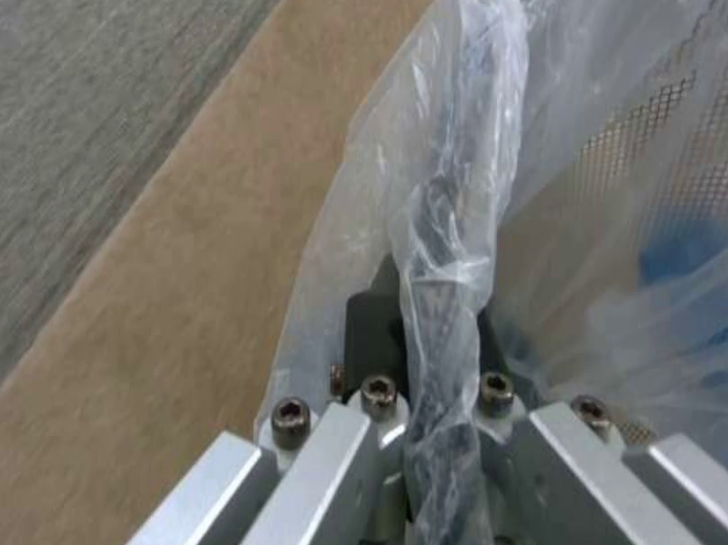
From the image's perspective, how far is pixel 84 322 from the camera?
40.5cm

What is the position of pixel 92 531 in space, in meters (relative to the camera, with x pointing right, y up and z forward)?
(-0.217, -0.156, 0.347)

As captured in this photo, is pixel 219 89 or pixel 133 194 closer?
pixel 133 194

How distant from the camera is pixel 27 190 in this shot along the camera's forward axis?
0.450 metres

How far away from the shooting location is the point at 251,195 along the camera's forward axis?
1.580 ft

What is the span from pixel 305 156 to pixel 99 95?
240 mm

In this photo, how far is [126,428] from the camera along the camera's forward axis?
0.378 m

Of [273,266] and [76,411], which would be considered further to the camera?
[273,266]

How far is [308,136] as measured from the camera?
1.707 ft

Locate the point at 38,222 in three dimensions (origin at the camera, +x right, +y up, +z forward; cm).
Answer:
(-32.5, 3.7, 44.0)

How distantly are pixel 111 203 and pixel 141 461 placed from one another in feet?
0.688

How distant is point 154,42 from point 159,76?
42 millimetres

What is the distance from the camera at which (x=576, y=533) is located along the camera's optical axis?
76 millimetres

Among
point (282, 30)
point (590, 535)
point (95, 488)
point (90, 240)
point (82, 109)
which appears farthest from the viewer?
point (282, 30)

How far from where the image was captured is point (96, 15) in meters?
0.546

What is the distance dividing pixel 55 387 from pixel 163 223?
14.9 cm

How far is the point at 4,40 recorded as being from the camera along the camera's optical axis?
51.1 centimetres

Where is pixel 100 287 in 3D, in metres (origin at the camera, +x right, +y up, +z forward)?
(-0.251, -0.011, 0.419)

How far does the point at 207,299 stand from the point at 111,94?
0.234m

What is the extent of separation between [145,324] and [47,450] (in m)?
0.108

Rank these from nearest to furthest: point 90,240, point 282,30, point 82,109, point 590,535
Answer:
point 590,535
point 90,240
point 82,109
point 282,30

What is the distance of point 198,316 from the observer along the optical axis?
423 millimetres

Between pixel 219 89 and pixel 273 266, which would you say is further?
pixel 219 89
